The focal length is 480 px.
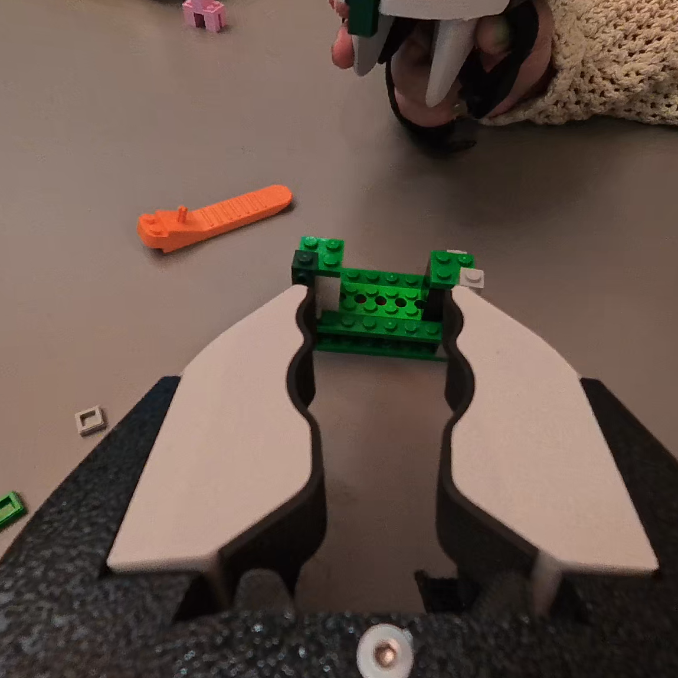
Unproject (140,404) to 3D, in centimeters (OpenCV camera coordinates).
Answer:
(-3.5, 1.2, 9.1)

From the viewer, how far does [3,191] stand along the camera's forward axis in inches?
9.54

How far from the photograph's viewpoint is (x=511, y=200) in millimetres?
253

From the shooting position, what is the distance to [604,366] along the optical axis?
0.633 feet

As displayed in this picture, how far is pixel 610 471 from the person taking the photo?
7.1 centimetres

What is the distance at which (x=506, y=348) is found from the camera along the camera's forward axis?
3.89 inches

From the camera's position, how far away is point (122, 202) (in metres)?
0.241

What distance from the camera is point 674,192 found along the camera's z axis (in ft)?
0.862

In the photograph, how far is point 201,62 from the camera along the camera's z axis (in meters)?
0.321

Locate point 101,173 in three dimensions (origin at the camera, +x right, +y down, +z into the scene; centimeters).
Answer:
(-11.9, -8.6, 25.3)

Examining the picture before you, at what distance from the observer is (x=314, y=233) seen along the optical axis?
233 millimetres

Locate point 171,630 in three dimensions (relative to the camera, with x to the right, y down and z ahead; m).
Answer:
(-0.019, 0.034, 0.058)
